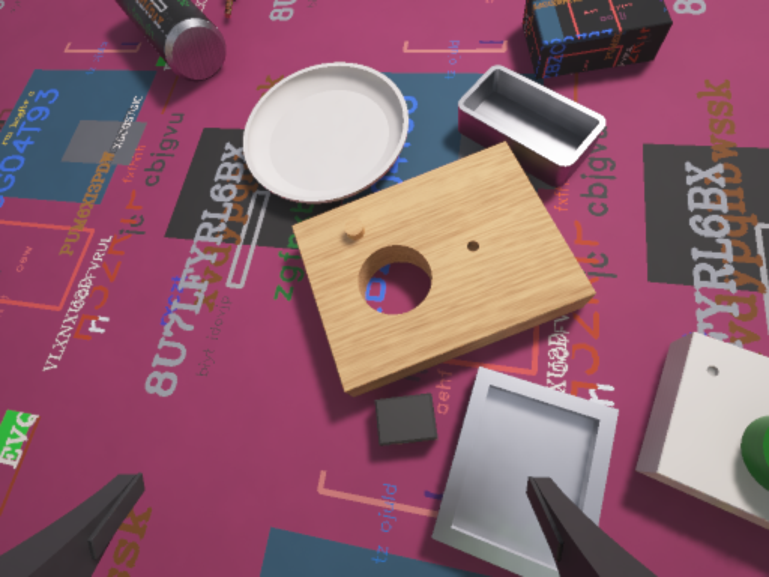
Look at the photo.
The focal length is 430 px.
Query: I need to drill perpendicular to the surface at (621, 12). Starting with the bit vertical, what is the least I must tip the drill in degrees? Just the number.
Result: 0
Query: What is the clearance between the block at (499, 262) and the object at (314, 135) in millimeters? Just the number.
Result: 15
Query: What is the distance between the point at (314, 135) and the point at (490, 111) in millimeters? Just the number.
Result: 140
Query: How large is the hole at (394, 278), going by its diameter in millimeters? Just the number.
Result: 47
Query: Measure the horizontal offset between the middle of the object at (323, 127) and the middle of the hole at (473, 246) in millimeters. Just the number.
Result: 156
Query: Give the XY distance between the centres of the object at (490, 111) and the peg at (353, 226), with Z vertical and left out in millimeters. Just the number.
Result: 148
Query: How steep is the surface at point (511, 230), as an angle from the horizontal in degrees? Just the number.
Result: 0
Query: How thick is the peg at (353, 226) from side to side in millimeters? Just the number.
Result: 12
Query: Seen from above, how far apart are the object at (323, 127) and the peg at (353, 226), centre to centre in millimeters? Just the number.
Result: 104
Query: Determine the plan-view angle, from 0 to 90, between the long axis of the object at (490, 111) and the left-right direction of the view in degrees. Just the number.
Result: 42
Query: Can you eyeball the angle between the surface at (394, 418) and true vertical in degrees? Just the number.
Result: 90
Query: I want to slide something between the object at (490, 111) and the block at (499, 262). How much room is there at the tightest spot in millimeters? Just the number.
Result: 6
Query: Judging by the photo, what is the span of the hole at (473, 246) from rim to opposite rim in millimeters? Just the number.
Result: 8
